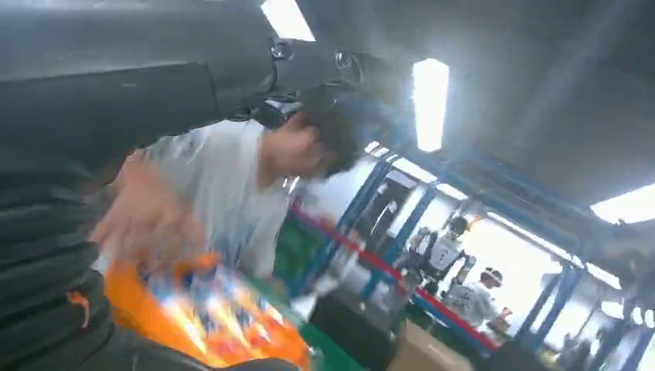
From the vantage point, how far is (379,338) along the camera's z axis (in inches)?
31.67
